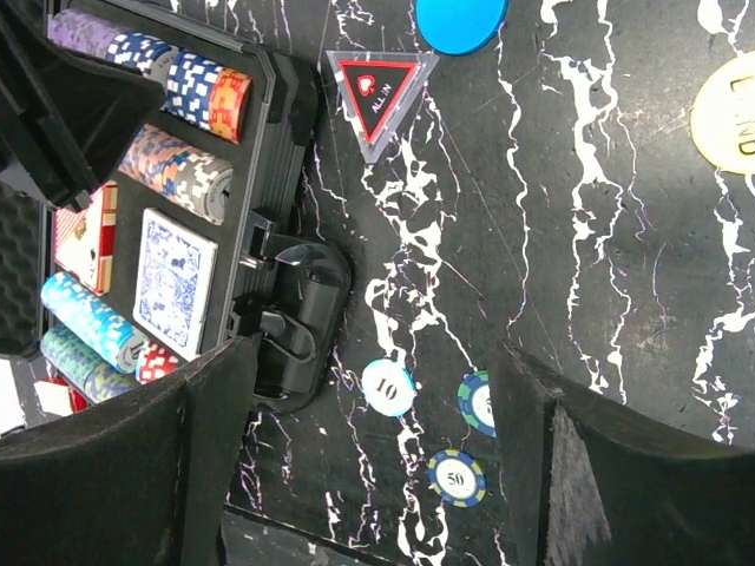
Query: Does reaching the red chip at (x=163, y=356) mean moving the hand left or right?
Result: left
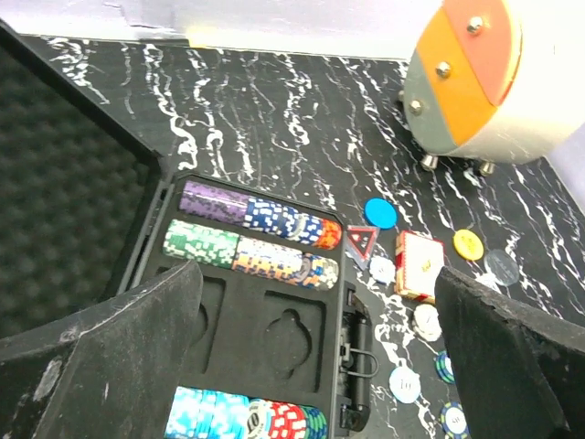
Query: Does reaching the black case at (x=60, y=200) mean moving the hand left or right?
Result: left
